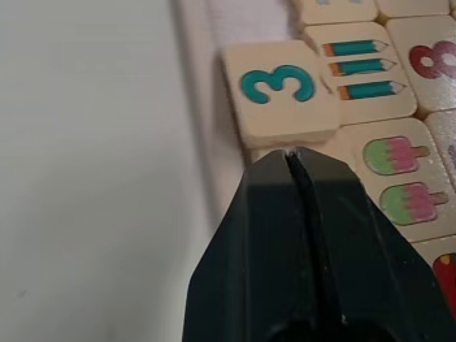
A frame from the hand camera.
The number tile at column 283, row 103 lies at roughly 0.15 m from the camera.
The width across the number tile at column 283, row 103 works out to 0.03 m.
